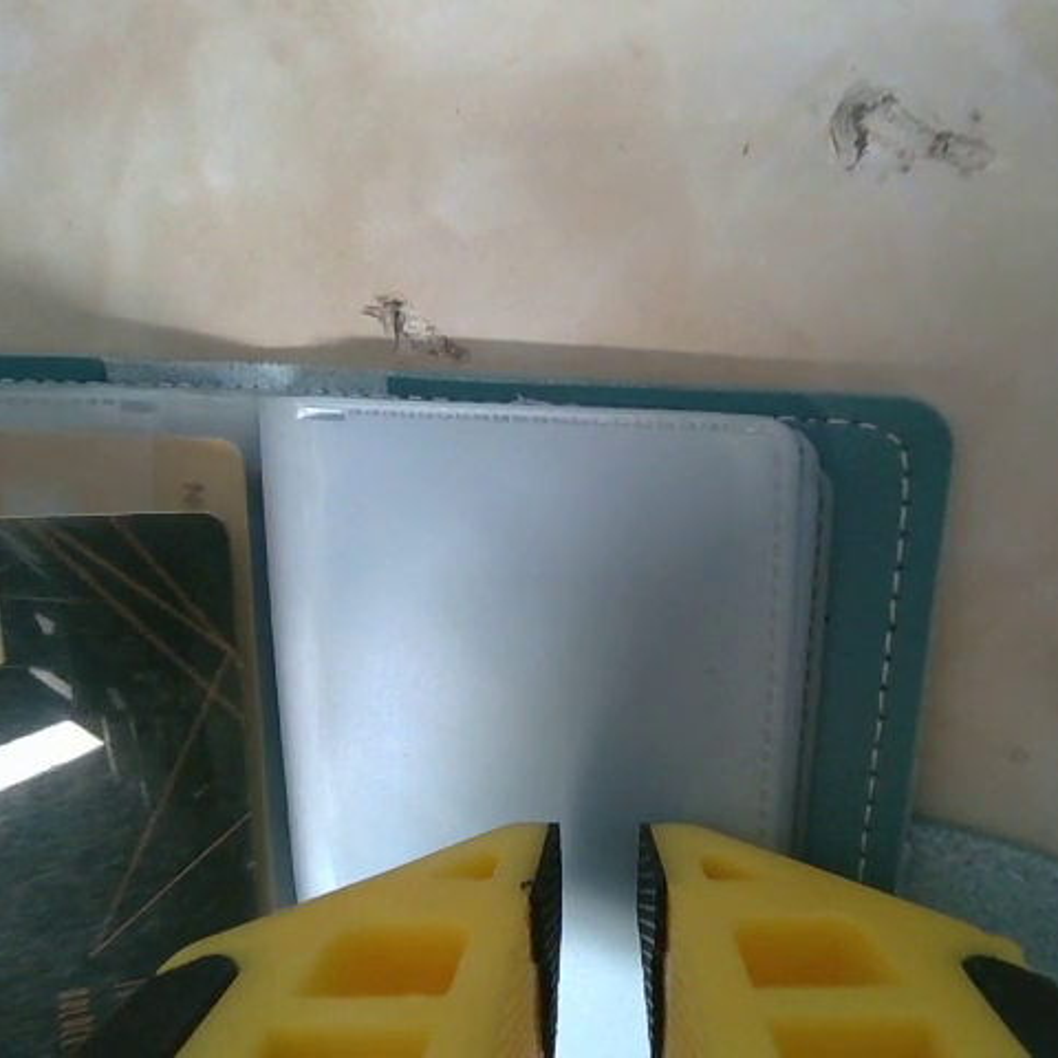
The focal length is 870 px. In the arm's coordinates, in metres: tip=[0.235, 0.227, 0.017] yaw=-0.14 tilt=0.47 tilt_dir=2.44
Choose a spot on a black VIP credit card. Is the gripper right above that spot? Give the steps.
Black VIP credit card: pixel (76, 836)
Going straight down, the gripper lands at: (612, 853)
Error right in the picture ≈ -0.062 m
Error up in the picture ≈ -0.003 m
Picture right, in the arm's axes = (cos(yaw), sin(yaw)) = (cos(-0.14), sin(-0.14)) = (0.990, -0.140)
Picture up, in the arm's axes = (-sin(yaw), cos(yaw)) = (0.140, 0.990)
Move = error right × picture right + error up × picture up = -0.062 × (0.990, -0.140) + (-0.003) × (0.140, 0.990) = (-0.062, 0.006) m
New position = tip + move = (0.235, 0.227) + (-0.062, 0.006) = (0.173, 0.233) m
Length of the move = √((-0.062)² + 0.006²) = 0.062 m
Lined up (within 0.02 m)? 0.062 ≥ 0.02, so no
